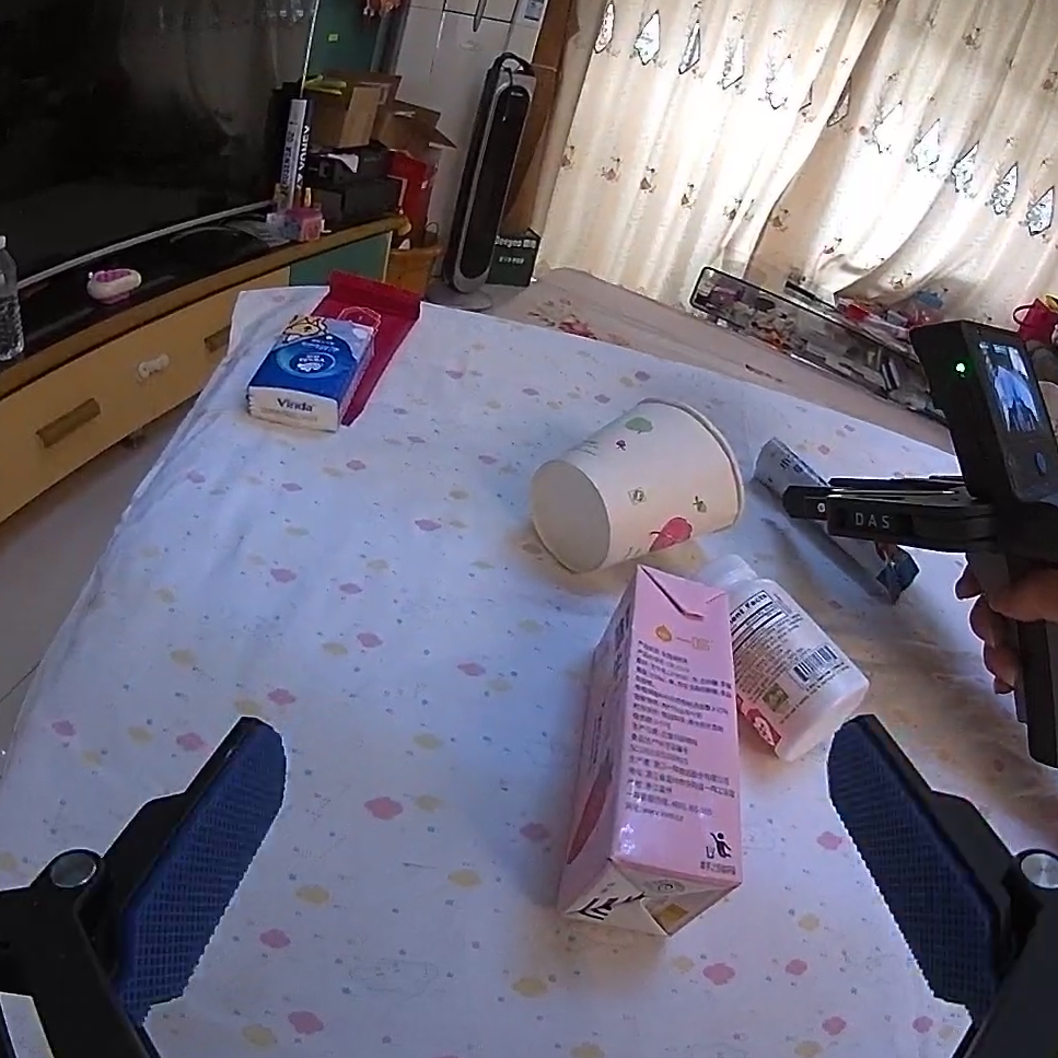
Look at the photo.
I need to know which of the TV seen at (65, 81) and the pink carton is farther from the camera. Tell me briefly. The TV is further away.
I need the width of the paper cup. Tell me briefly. About 0.061 m.
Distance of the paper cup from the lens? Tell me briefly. That's 0.289 m.
